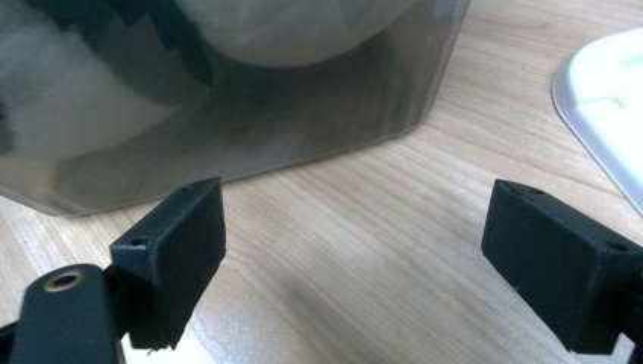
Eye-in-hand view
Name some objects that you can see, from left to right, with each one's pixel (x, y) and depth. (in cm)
1. clear plastic container: [105, 103]; 9.7 cm
2. white plastic object: [255, 32]; 8.9 cm
3. white plastic object: [598, 94]; 14.3 cm

